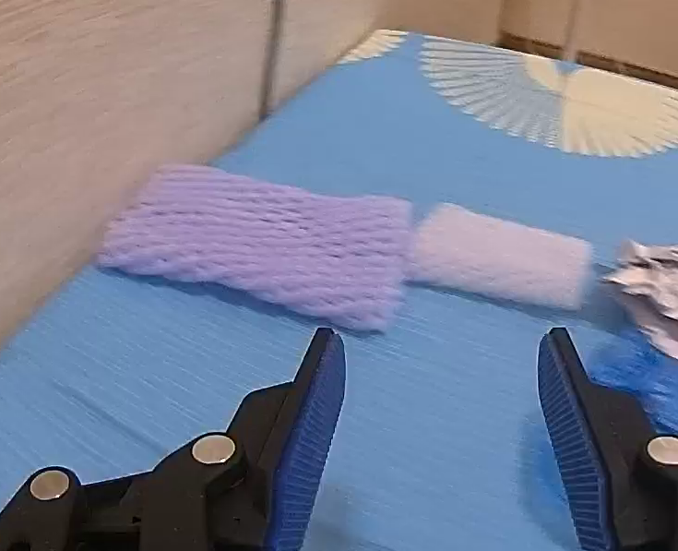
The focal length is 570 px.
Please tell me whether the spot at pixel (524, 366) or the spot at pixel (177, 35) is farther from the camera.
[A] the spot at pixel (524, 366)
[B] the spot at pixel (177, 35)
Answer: [B] the spot at pixel (177, 35)
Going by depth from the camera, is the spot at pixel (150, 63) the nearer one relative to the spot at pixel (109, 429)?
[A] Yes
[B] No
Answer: [B] No
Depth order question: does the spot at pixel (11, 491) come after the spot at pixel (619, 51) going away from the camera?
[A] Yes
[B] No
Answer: [B] No
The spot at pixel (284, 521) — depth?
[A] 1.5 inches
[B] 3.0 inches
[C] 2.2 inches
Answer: [B] 3.0 inches
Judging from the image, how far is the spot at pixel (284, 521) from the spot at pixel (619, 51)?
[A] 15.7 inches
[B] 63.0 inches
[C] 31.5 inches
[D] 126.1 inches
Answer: [B] 63.0 inches
